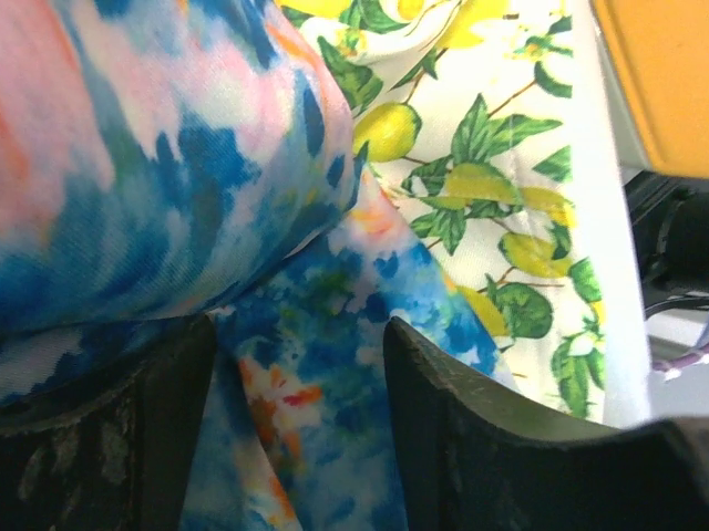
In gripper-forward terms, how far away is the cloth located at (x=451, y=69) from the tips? Roughly 52 millimeters.
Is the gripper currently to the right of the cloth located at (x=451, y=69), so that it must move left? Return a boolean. false
